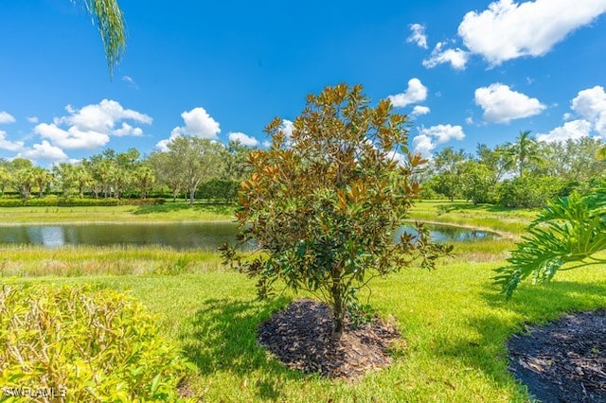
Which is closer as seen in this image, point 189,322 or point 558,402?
point 558,402

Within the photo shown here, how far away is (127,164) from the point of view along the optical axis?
216 feet

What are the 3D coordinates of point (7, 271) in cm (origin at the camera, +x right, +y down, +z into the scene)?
(-924, 220, 902)

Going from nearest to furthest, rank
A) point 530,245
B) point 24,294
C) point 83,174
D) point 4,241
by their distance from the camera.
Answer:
point 24,294 → point 530,245 → point 4,241 → point 83,174

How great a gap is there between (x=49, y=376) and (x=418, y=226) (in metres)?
3.37

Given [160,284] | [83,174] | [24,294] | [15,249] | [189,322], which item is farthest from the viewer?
[83,174]

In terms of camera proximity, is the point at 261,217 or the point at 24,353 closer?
the point at 24,353

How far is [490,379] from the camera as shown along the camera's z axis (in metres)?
3.17

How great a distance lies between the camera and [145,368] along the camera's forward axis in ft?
5.54

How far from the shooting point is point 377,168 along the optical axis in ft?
11.4

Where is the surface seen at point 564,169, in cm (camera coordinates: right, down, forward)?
(4866, -590, 5369)

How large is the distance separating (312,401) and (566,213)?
3596 millimetres

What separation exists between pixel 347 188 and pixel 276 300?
333 cm

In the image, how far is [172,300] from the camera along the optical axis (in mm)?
5781

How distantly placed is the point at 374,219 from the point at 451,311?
10.0 feet

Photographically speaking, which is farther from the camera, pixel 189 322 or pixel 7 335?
pixel 189 322

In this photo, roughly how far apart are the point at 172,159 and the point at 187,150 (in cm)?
251

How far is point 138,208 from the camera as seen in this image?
38.1 m

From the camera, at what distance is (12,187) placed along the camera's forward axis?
182 feet

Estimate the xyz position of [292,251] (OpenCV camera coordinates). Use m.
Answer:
(-0.12, 0.54, 3.13)

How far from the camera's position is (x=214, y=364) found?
11.5 feet

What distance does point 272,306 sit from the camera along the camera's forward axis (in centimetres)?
520

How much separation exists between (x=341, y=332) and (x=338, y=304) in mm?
440
